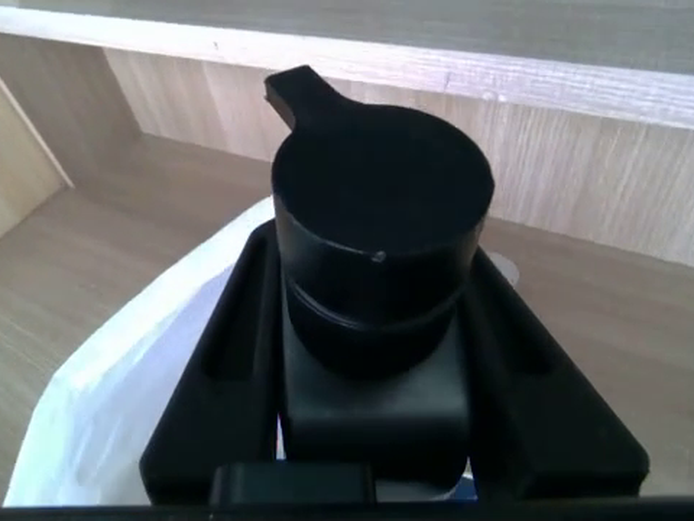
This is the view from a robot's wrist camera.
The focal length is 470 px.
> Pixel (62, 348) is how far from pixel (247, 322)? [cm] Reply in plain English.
The 3D distance between pixel (247, 322) and pixel (62, 348) comes to 46.4 cm.
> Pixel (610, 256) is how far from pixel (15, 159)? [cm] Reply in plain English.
The 3D distance between pixel (15, 159) and pixel (610, 256) comes to 70.7 cm.
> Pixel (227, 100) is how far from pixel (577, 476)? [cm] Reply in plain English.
The 3D distance between pixel (577, 476) and pixel (227, 100) comes to 59.9 cm.
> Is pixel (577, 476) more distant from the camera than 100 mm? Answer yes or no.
no
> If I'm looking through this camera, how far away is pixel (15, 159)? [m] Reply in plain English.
The range from the camera to pixel (15, 159) is 0.583 m.
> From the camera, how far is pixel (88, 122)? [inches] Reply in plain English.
Pixel (88, 122) is at a depth of 25.0 in.
